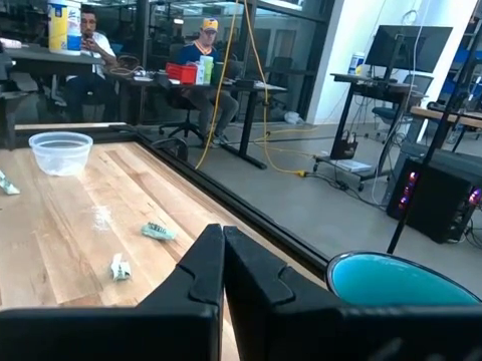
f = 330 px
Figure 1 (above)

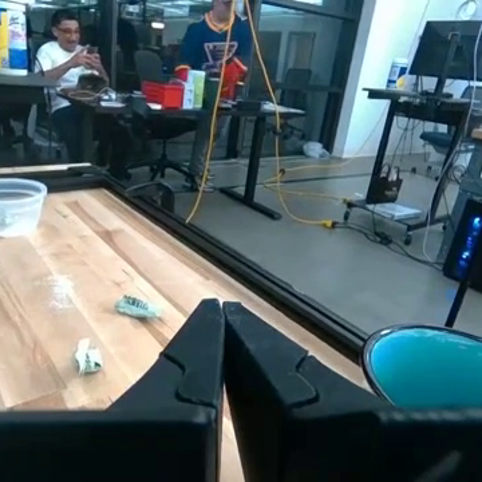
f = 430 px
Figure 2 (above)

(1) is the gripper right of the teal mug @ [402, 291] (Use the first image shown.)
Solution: no
